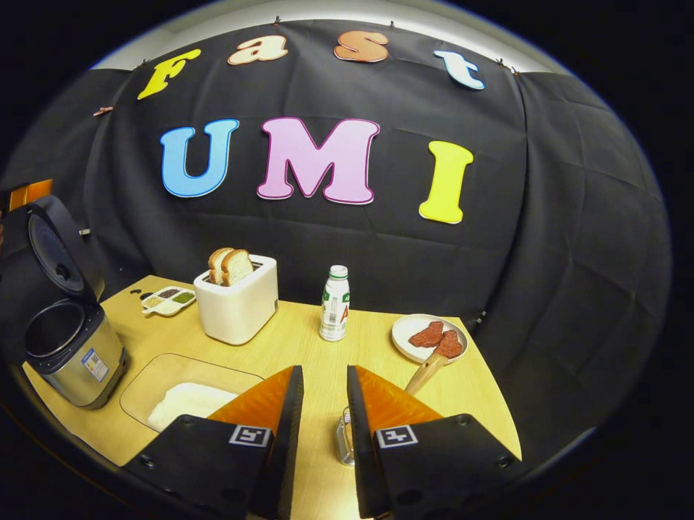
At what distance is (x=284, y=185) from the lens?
65.1 cm

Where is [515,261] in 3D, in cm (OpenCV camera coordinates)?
(65.4, 0.2, 71.2)

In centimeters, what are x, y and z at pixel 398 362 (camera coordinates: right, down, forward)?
(12.0, 25.8, 45.8)

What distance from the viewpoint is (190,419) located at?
0.176ft

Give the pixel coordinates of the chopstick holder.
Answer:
(344, 437)

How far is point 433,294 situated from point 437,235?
0.805 feet

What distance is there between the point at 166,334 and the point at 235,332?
7.95 inches

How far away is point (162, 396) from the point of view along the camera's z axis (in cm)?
20.8

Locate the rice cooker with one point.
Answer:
(69,339)

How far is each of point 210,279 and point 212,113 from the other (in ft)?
2.137

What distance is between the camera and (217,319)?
419mm

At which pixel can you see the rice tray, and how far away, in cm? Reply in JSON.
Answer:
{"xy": [189, 386], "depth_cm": 26.2}

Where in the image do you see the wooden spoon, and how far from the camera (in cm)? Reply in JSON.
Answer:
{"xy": [427, 369], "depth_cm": 23.6}

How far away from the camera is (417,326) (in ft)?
1.915

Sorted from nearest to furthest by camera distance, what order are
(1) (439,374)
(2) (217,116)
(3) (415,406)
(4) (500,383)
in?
(3) (415,406) < (1) (439,374) < (2) (217,116) < (4) (500,383)

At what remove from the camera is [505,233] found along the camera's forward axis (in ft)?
2.356

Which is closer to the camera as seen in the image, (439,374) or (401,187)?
(439,374)

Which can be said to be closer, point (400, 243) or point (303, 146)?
point (303, 146)

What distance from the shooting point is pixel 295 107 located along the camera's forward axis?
0.560m

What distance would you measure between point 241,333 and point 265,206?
440 millimetres

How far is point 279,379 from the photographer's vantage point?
114mm
